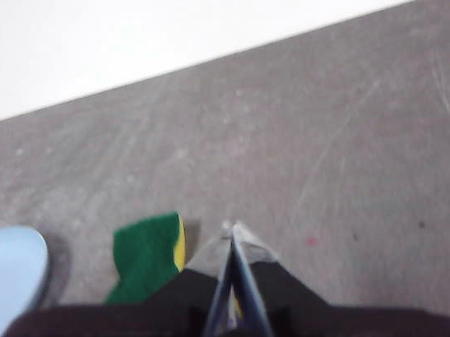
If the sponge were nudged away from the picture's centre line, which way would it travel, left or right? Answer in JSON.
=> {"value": "left"}
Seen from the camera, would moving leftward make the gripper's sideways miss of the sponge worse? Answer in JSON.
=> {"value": "no"}
